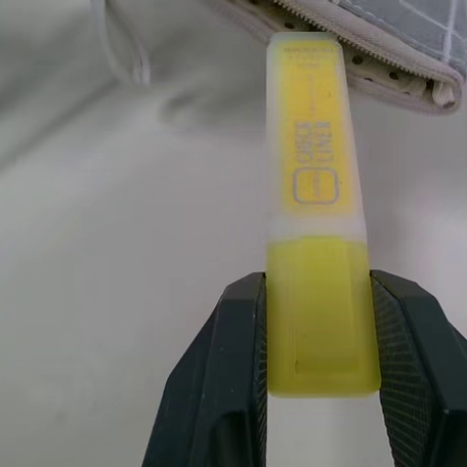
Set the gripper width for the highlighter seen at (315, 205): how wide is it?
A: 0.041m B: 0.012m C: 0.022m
C
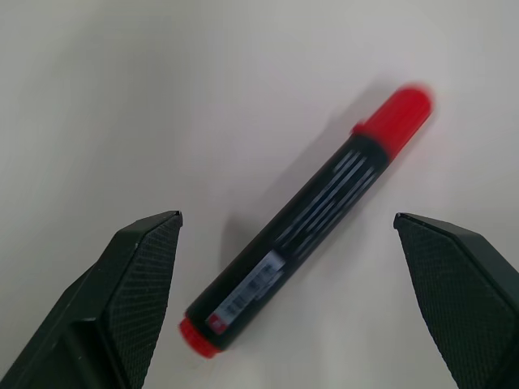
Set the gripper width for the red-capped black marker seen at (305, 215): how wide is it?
0.019m.
